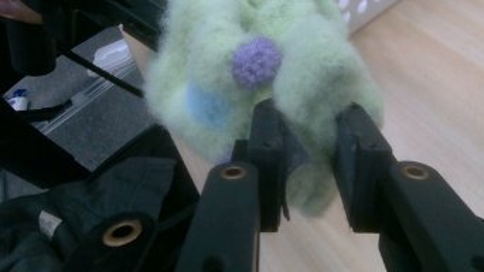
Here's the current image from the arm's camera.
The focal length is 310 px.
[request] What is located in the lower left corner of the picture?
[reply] Dark fabric with a small white tag.
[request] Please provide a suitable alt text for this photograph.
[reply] A black gripper closes on a fuzzy pale green item with purple and blue spots above a light wooden surface.
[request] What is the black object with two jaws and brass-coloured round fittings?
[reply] It is a mechanical gripper.
[request] How broad is the purple pompom at column 256, row 63? In centimetres, please.
[reply] Approximately 1.7 cm
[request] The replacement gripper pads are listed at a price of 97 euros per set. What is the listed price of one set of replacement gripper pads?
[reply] One set of replacement gripper pads is listed at 97 euros.
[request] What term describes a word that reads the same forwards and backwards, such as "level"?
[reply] Such a word is called a palindrome.
